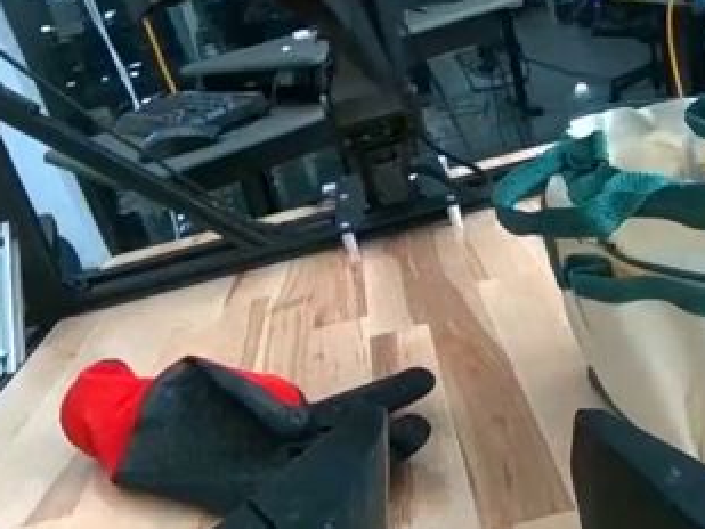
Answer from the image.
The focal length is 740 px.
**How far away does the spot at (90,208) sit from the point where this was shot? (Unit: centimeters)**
about 264.2 cm

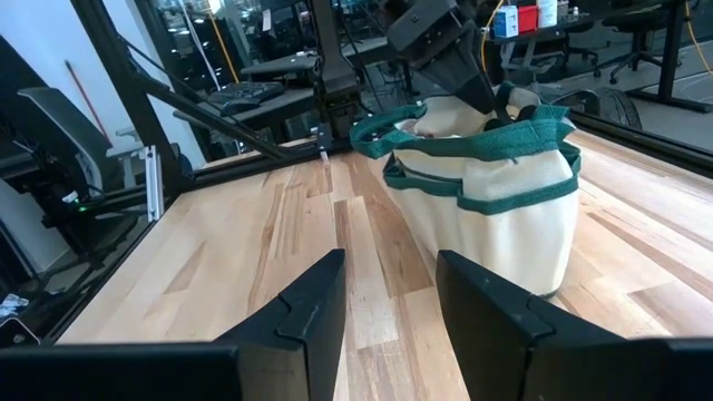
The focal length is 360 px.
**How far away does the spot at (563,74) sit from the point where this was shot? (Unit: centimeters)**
about 343.7 cm

